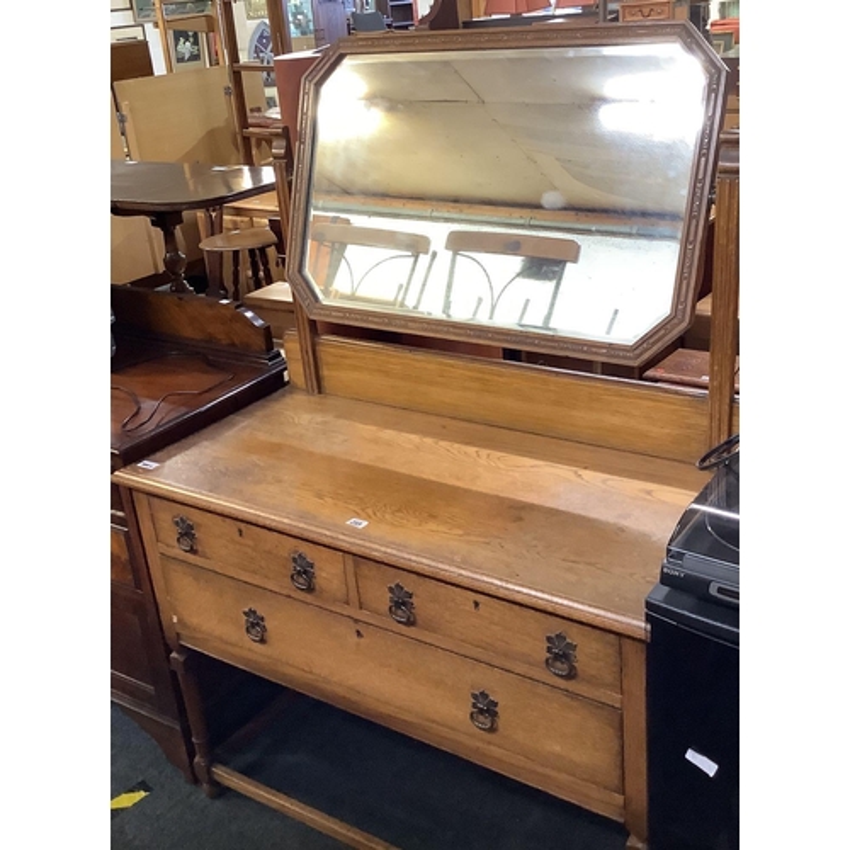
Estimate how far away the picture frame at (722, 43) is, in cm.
234.8
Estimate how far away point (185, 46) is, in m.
4.88
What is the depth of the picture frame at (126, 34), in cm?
599.4
